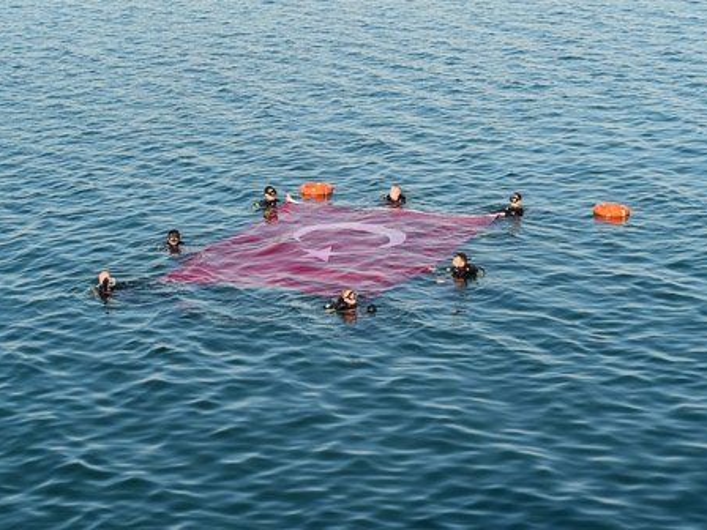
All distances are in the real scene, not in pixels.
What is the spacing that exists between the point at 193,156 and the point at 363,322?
81.1 ft

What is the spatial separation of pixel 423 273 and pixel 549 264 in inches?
202

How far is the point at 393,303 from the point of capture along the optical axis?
47004 mm

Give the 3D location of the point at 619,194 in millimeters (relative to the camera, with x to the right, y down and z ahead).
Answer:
(11843, -3128, 58747)

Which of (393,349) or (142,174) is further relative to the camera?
(142,174)

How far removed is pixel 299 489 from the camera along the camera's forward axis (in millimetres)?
34965

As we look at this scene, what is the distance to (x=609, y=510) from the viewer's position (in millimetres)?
33391

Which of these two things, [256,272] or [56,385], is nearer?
[56,385]

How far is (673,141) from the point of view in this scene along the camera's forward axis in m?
65.7

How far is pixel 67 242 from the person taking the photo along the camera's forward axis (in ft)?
184

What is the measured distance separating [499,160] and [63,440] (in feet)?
106

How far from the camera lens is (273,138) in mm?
70053

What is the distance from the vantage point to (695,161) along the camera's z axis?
62.5 meters

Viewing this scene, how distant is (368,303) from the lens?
4700 cm

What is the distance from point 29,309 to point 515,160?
2634cm

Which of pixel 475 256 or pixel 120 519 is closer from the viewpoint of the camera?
pixel 120 519

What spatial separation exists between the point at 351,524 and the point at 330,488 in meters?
1.99

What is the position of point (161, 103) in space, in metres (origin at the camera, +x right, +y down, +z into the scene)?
(-11.25, -9.49, 77.35)

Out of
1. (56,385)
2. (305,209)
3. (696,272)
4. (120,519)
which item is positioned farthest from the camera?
(305,209)

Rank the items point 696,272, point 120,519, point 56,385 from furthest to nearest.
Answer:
point 696,272 → point 56,385 → point 120,519

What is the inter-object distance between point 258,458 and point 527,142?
113ft

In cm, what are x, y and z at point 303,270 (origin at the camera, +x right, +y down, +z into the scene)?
(-191, 21, 5065)

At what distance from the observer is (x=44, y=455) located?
123 ft
